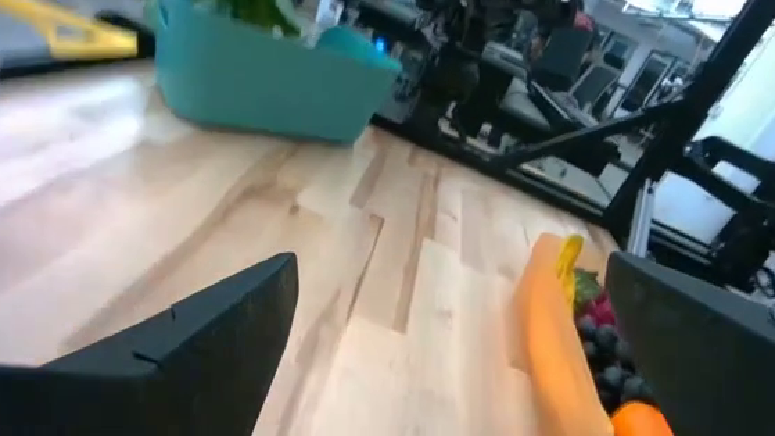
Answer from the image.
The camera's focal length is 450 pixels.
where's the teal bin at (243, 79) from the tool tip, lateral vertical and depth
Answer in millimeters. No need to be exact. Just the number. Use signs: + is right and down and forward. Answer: (-188, -5, 374)
